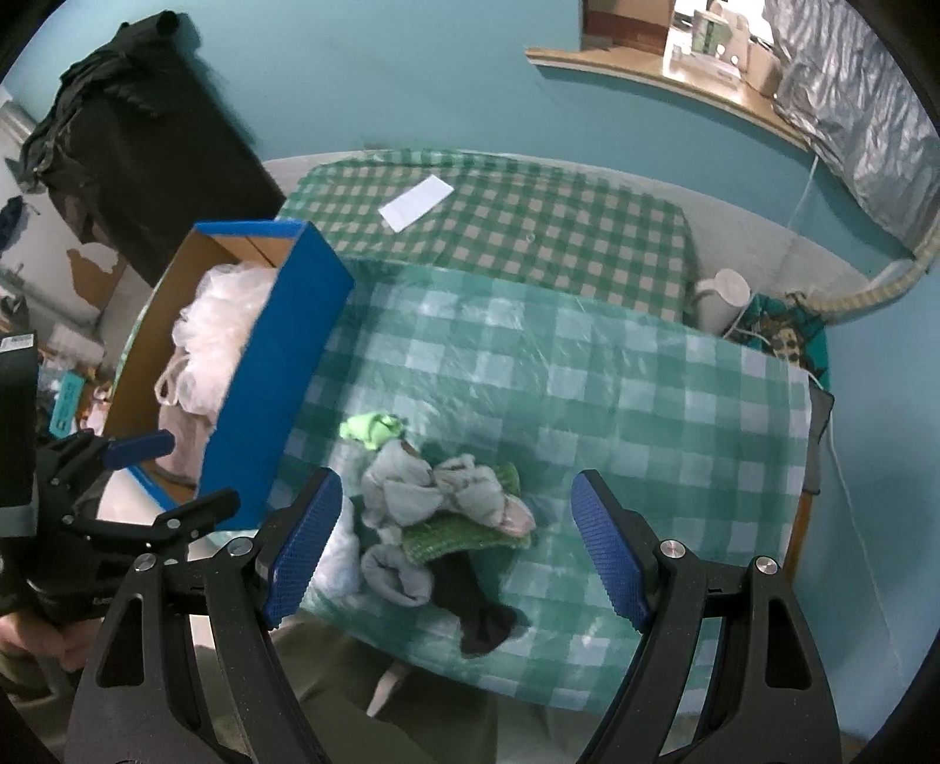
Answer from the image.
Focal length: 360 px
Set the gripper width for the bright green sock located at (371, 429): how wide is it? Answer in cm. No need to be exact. Best guess: 4 cm.
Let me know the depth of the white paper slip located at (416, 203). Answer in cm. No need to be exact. Approximately 88 cm.
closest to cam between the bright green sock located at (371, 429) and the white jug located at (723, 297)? Looks like the bright green sock.
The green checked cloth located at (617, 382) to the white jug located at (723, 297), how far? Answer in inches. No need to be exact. Close to 30 in.
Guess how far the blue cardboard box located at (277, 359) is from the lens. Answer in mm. Its depth is about 312 mm.
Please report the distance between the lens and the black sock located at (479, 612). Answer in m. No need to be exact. Approximately 0.25 m.
